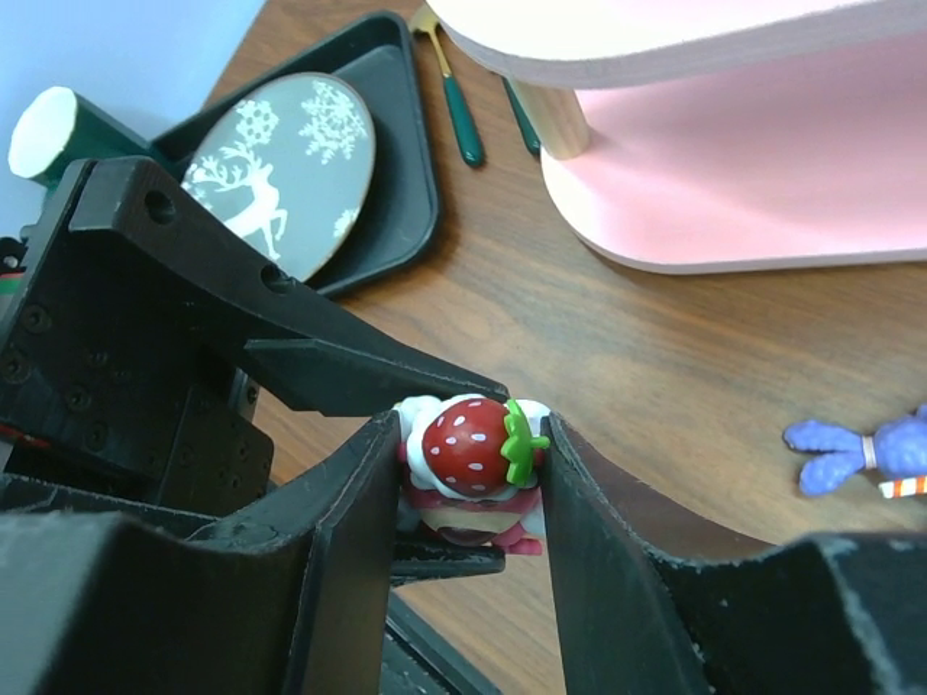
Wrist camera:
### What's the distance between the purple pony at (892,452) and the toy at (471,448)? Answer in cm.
~22.8 cm

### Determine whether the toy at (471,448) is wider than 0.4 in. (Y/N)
Y

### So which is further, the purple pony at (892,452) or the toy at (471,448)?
the purple pony

